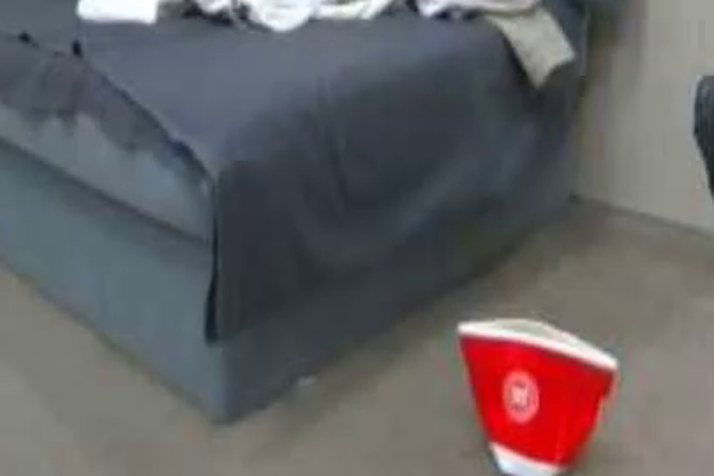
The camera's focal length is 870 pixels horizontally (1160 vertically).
Locate a red-and-white paper bowl and estimate the distance from the camera (cm).
=> (535,395), 83.3 cm
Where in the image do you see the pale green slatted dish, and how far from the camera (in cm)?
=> I don't see a pale green slatted dish.
Where in the image do you see the grey sofa, and how far from the camera (in cm)?
=> (214,152), 83.5 cm
